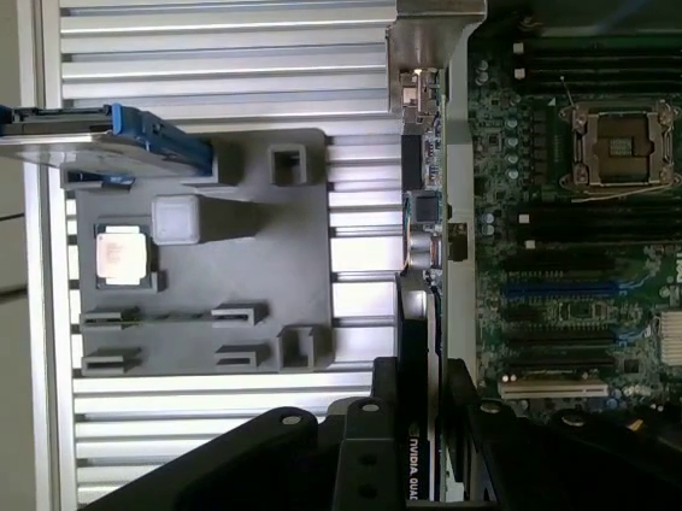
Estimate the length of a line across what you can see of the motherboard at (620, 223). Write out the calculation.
Actual size ≈ 30.3 cm
Edges: (619, 38), (622, 409)
Size in the image = √((622 − 619)² + (409 − 38)²) = 371 px
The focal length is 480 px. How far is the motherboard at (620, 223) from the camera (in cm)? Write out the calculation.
Distance from the camera = focal length × actual size / size in the image = 480 × 30.3 / 371 = 39.2 cm
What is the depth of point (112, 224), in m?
0.399
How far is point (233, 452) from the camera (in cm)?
9.3
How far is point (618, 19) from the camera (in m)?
0.360
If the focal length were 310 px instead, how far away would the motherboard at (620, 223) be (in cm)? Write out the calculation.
Distance from the camera = focal length × actual size / size in the image = 310 × 30.3 / 371 = 25.3 cm
